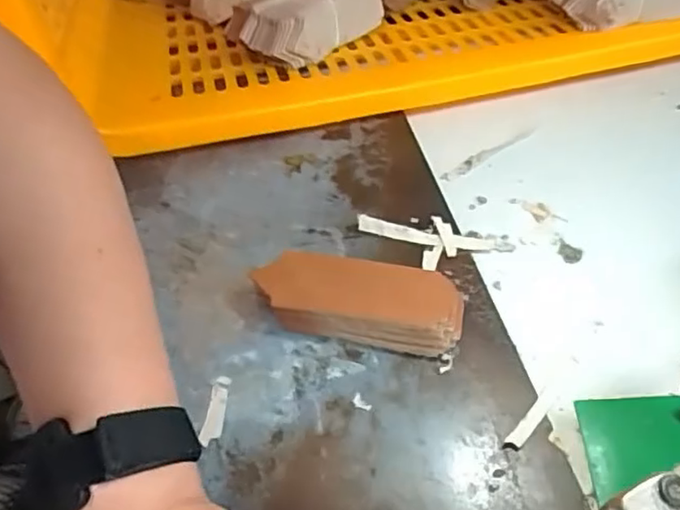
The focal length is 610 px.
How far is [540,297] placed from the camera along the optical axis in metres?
0.38

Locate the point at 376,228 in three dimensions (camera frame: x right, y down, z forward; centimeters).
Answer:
(2.6, -1.8, 41.2)

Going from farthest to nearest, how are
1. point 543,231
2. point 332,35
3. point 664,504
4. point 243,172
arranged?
point 332,35
point 243,172
point 543,231
point 664,504

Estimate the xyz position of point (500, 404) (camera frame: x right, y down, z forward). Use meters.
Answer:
(0.092, 0.085, 0.340)

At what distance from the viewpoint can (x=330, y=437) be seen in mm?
337

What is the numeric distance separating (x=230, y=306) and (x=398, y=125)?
0.20m

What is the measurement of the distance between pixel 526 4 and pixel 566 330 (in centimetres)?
33.8

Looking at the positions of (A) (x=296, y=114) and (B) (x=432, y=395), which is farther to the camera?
(A) (x=296, y=114)

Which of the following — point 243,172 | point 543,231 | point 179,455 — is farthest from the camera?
point 243,172

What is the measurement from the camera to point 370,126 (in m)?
0.48

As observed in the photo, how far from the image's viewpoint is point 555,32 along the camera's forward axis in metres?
0.50

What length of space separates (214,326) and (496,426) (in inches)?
6.95

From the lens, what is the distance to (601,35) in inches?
19.13

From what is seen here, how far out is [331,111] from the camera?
44.2 cm

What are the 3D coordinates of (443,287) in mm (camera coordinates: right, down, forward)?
(60, 18, 348)

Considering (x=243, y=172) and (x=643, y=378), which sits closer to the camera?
(x=643, y=378)

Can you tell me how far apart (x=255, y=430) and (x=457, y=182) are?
0.23 m

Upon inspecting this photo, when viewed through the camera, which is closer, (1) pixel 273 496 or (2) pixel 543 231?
(1) pixel 273 496

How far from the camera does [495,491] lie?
1.022 feet

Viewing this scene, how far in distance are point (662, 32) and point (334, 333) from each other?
1.228ft

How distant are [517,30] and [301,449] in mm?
390

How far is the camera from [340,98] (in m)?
0.45

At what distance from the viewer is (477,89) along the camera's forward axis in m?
0.46
